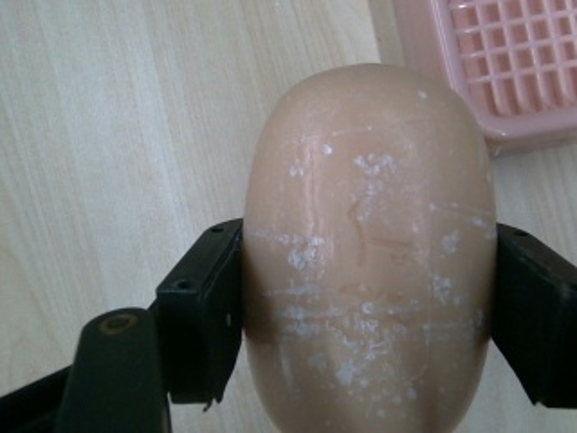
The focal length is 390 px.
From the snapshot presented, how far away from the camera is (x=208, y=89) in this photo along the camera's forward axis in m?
0.166

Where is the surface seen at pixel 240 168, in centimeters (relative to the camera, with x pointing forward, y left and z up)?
(16.3, 1.9, 2.0)

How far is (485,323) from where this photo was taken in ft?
0.252

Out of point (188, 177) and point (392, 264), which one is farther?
point (188, 177)

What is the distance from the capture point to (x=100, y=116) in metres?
0.168

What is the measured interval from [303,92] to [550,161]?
0.132m

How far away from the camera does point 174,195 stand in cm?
16.5

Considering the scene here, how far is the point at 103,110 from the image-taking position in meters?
0.168

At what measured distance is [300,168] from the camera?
72 millimetres

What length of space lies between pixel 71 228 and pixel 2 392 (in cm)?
7.0

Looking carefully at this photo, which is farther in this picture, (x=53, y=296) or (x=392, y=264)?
(x=53, y=296)

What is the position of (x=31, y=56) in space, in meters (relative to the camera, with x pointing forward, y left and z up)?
(0.171, 0.105, 0.066)

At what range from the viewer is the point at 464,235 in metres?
0.070

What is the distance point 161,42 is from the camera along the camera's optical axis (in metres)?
0.168

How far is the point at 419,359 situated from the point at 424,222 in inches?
0.97

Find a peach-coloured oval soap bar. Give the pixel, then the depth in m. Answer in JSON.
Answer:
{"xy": [368, 251], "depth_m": 0.068}

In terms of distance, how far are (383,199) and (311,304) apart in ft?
0.075
